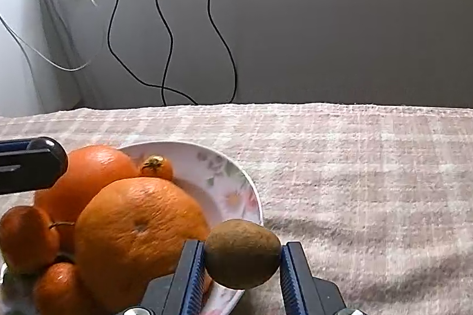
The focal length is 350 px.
Q: What's the grasp width for the brown kiwi-like fruit @ (241, 251) in inches? Format: JSON
A: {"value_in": 1.0}
Q: Of the two, the floral white plate @ (225, 192) and the brown kiwi-like fruit @ (241, 251), which one is farther back? Format: JSON
A: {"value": "floral white plate"}
